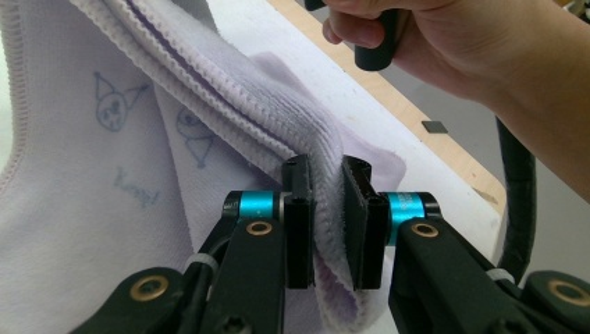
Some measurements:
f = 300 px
Input: Distance from point (568, 20) to point (572, 102)? (in cm) A rough figure will do. Leave out the unit.
Output: 4
Input: Find the distance between point (280, 21) and the camera. (in cm) A rough figure will do. Leave out the unit.
Output: 38
Input: How much further from the lens than point (297, 196) is point (68, 242)? (in cm) A rough figure will do. Leave out the unit.
Output: 7
Input: I'd like the distance from the camera to point (568, 20). (in cm) A rough figure will do. Leave out the unit.
Output: 15
Input: please estimate depth for point (386, 91)
(in cm) A rough figure will do. Leave out the unit.
Output: 42
Input: How much distance lies between point (297, 196) and point (68, 242), point to point? (in cm) A rough figure will do. Leave out the unit.
Output: 14
Input: I'd like to know which is nearer the camera: point (401, 130) or point (572, 102).
Output: point (572, 102)
Input: Find the distance between point (401, 130) and point (386, 91). (in cm) A rough figure will do. Leave out the unit.
Output: 9
